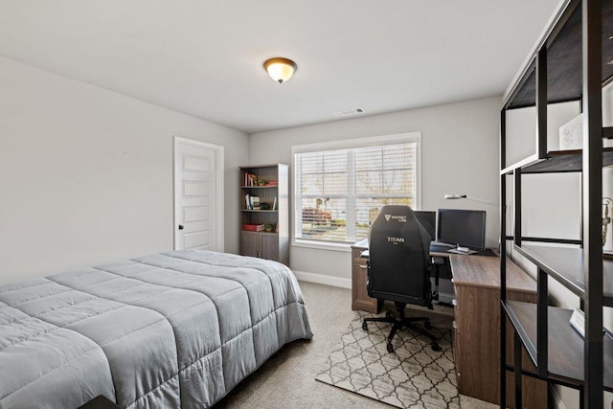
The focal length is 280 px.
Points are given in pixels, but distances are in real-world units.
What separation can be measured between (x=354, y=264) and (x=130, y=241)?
2637 mm

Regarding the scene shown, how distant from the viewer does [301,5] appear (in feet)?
5.77

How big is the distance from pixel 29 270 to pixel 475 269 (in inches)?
153

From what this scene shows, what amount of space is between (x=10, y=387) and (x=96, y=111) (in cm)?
283

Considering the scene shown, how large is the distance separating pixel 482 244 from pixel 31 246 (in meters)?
4.32

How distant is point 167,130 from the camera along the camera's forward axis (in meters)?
3.73

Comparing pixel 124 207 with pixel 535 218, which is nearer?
pixel 535 218

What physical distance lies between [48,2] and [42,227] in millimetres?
1915

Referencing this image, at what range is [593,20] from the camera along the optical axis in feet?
2.27

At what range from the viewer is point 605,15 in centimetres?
90

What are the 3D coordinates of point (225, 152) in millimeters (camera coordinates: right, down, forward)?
(-1328, -849, 4668)

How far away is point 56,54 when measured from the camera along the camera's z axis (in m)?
2.34

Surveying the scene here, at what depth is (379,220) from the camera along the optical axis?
8.32 feet

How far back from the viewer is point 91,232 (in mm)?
2979

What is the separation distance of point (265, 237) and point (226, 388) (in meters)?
2.91

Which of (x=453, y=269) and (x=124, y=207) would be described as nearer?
(x=453, y=269)

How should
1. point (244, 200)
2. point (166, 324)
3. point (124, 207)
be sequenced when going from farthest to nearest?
point (244, 200), point (124, 207), point (166, 324)

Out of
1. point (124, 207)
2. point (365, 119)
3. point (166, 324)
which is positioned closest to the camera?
point (166, 324)

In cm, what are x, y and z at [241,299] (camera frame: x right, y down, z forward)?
(-46, 68, 203)

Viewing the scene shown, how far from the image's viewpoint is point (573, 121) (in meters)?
0.94

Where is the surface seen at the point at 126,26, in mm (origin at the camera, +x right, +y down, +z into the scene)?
(-1242, -1232, 1968)

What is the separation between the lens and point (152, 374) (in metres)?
1.40

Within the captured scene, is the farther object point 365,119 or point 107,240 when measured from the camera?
point 365,119
